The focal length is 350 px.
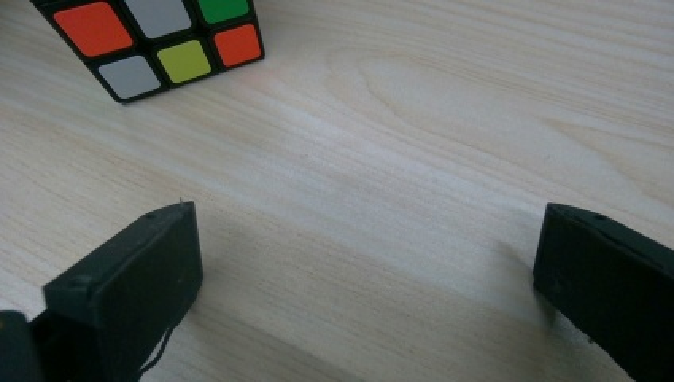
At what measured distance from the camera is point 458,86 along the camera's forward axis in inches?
5.05

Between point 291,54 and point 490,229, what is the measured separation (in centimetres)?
9.6

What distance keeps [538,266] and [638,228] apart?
4.0 centimetres

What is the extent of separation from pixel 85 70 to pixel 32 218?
0.061 meters

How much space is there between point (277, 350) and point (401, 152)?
0.232 feet

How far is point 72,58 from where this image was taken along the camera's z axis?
135 millimetres

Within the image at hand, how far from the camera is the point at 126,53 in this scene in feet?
0.353

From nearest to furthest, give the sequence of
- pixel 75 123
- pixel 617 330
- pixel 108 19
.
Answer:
pixel 617 330 → pixel 108 19 → pixel 75 123

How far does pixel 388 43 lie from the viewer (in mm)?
138

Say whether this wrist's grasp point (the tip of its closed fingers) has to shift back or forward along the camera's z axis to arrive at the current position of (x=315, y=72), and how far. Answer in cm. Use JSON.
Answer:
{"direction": "forward", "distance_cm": 1.9}

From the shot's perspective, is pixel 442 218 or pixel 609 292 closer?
pixel 609 292

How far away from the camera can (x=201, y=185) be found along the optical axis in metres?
0.110

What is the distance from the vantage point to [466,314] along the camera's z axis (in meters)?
0.093

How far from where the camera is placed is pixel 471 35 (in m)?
0.140

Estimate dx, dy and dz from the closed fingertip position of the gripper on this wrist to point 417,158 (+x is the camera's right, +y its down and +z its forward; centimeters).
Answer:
(1.8, -1.7, 0.2)

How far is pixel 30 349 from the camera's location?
4.4 cm

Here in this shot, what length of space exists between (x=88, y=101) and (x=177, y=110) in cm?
3.4

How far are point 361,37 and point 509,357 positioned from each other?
0.399 feet

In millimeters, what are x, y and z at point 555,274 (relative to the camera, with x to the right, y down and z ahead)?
(50, 19, 78)

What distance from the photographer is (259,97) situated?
12.6 cm

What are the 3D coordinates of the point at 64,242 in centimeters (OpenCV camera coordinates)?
(-8.1, 1.5, 10.2)

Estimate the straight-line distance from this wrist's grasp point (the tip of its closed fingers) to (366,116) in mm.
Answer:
34

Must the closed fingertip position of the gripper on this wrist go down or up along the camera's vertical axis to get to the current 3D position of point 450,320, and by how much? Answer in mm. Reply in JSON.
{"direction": "down", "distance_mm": 28}

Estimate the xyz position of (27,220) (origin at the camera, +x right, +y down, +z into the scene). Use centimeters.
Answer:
(-9.5, 0.9, 10.5)

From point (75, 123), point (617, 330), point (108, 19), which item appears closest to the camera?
point (617, 330)

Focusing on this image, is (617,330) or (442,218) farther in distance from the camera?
(442,218)
